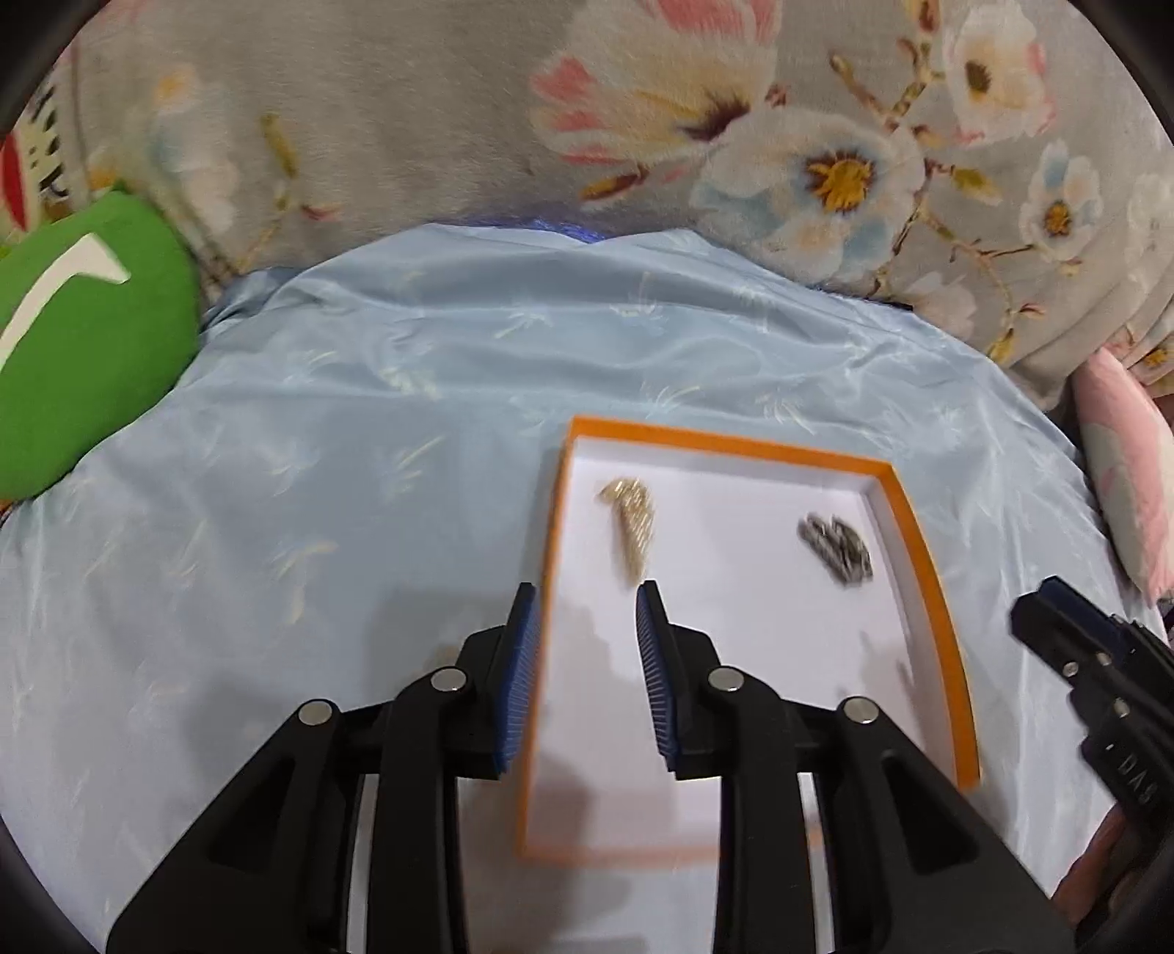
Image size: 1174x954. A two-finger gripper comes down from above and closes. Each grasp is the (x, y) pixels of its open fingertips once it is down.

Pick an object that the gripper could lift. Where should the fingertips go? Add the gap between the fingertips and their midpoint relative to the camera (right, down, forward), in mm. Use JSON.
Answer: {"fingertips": [[492, 774], [562, 782]], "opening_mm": 26, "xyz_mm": [-22, 113, 140]}

